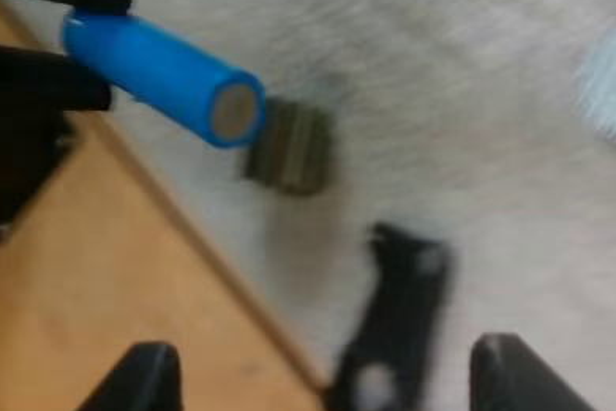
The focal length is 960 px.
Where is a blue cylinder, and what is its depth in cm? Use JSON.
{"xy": [214, 100], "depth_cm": 20.8}
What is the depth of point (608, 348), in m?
0.386
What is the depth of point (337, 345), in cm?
44.9
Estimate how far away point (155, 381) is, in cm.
9.3
